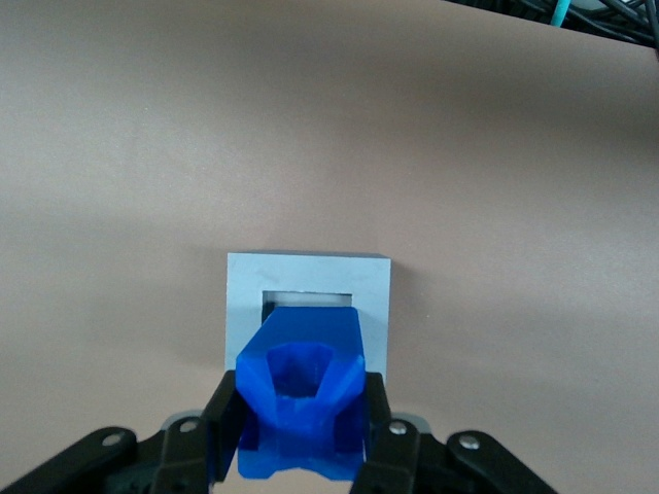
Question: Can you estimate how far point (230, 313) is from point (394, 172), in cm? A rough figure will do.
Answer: 16 cm.

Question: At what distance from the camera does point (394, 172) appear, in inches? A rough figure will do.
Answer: 12 in.

